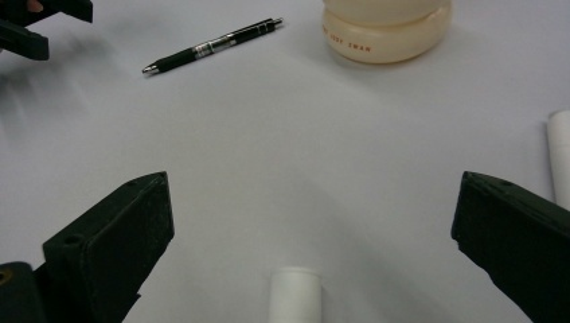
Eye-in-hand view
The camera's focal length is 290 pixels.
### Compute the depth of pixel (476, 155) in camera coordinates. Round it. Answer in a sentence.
Pixel (476, 155) sits 7 inches from the camera.

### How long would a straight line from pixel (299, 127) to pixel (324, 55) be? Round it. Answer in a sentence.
The distance separating pixel (299, 127) and pixel (324, 55) is roughly 3 inches.

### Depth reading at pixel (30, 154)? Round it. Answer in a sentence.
From the lens, pixel (30, 154) is about 10 inches away.

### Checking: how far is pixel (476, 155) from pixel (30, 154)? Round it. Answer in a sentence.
Measured in 3D, the distance from pixel (476, 155) to pixel (30, 154) is 14 inches.

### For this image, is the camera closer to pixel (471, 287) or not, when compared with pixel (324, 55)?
Yes.

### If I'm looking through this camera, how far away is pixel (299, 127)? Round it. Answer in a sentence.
As far as I can tell, pixel (299, 127) is 8 inches from the camera.

